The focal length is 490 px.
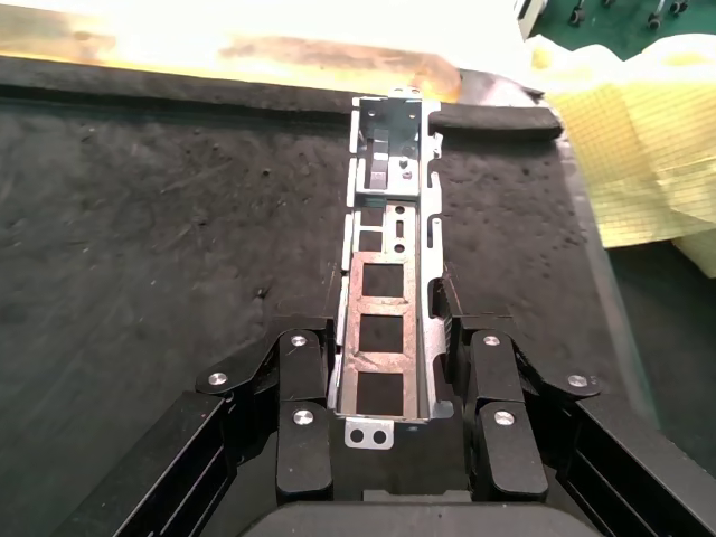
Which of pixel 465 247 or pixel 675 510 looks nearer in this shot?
pixel 675 510

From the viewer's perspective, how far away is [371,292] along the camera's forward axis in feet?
0.51

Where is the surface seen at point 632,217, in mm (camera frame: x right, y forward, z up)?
(208, 365, 39)

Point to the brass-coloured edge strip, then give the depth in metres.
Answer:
[223, 46], 0.295 metres

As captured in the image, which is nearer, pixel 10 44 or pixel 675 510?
pixel 675 510

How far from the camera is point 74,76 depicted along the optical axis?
260 mm

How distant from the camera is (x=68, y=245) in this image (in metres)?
0.22

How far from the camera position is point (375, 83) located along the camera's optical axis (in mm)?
298

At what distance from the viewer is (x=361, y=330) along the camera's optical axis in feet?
0.49

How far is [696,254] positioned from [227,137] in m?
0.35

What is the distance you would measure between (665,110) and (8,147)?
41.6cm

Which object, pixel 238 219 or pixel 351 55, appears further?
pixel 351 55

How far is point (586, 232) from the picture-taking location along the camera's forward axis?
0.894 feet

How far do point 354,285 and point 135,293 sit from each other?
0.11 metres

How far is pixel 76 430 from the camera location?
0.18 meters

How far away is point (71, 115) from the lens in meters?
0.25

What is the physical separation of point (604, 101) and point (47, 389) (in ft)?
1.30

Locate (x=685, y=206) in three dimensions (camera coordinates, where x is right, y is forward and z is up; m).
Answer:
(0.236, 0.347, 0.045)
